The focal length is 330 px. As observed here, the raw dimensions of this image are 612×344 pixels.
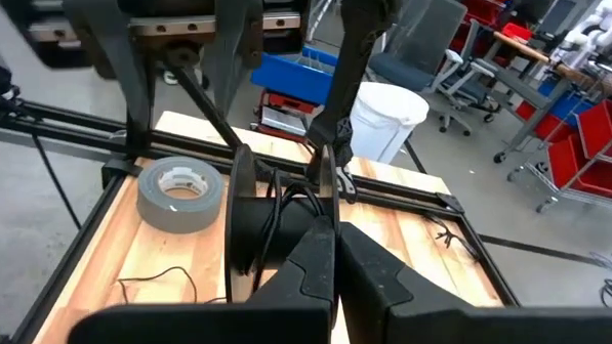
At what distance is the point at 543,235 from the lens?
2500 millimetres

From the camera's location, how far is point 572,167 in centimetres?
264.8

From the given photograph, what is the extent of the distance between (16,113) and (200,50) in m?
0.546

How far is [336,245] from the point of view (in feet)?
0.290

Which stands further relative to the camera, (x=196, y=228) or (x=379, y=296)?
(x=196, y=228)

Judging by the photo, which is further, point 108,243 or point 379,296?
point 108,243

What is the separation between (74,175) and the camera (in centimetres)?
149.5

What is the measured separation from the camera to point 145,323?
0.034 metres

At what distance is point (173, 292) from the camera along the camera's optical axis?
44.2 centimetres

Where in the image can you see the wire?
(276,214)

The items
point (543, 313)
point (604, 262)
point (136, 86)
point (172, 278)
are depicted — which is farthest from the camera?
point (604, 262)

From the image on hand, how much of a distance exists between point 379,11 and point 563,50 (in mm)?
3333

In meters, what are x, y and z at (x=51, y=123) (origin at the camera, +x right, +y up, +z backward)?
(-0.461, 0.088, -0.592)

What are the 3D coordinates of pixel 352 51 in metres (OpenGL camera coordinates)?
(0.073, 0.191, -0.529)

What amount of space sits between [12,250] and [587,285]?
3.134 metres

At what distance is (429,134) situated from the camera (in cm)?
331.6

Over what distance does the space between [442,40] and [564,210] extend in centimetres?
188.1

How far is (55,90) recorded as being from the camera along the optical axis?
1929mm

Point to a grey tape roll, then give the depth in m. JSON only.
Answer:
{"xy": [185, 190], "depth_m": 0.583}
